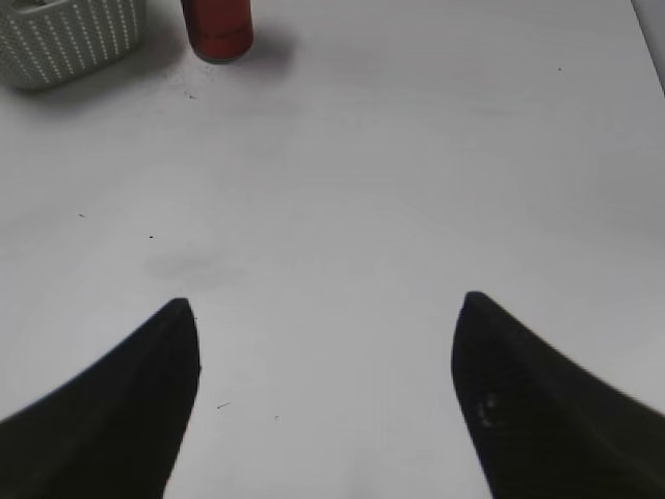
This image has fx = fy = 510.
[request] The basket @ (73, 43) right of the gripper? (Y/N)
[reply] N
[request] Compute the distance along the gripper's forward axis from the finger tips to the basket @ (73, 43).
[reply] Looks like 31.4 centimeters.
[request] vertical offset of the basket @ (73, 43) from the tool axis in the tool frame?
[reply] It's 4.2 centimeters up.
